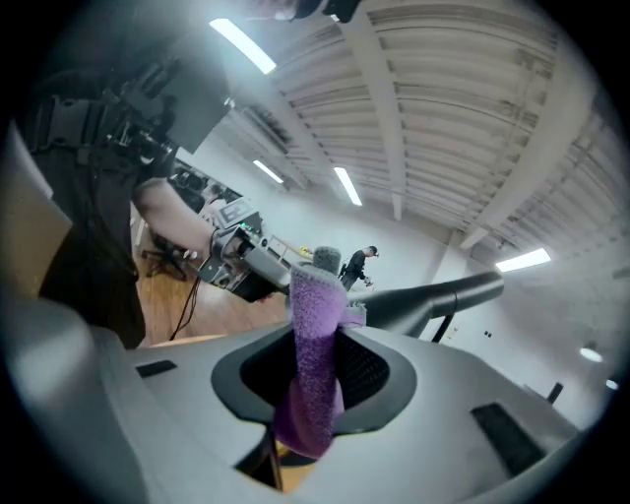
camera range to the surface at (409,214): 124.9 inches.
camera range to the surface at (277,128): 107.8 inches.
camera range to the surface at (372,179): 116.1 inches.
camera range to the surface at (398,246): 125.8 inches.
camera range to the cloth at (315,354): 3.2 inches.
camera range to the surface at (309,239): 177.5 inches.
